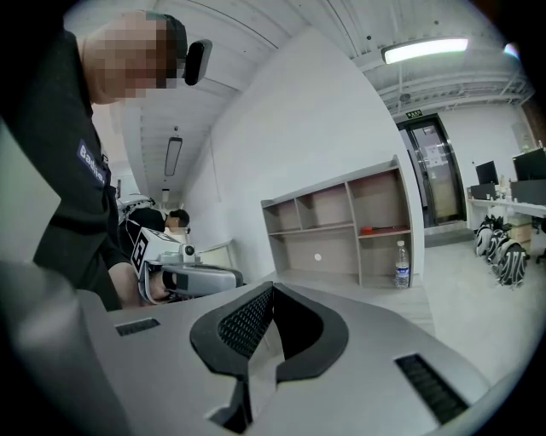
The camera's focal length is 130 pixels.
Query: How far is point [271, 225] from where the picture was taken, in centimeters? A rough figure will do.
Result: 99 centimeters.
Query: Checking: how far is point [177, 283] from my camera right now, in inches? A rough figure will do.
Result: 5 inches.
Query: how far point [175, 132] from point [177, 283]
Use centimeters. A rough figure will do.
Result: 243 centimeters.
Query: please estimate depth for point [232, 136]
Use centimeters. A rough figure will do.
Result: 131 centimeters.
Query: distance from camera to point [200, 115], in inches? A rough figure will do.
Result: 55 inches.
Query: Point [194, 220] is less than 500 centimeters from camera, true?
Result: Yes.
